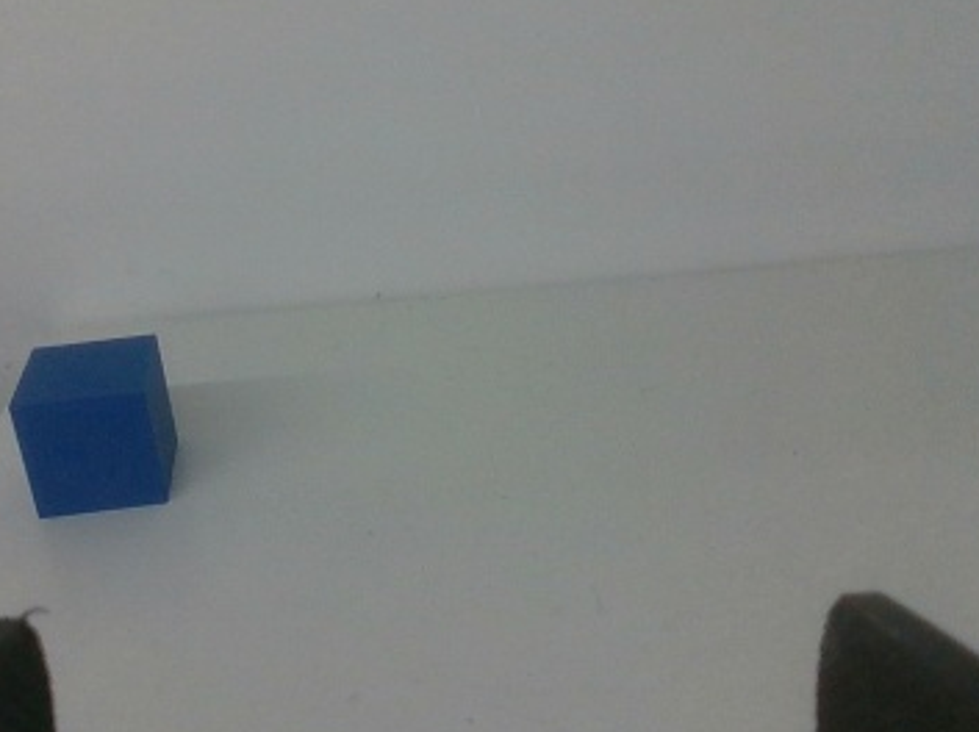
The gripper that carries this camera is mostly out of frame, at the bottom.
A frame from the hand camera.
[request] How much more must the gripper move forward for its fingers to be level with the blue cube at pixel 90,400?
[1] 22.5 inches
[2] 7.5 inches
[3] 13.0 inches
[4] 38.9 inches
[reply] [3]
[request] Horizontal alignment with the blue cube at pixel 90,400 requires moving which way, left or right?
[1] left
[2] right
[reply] [1]
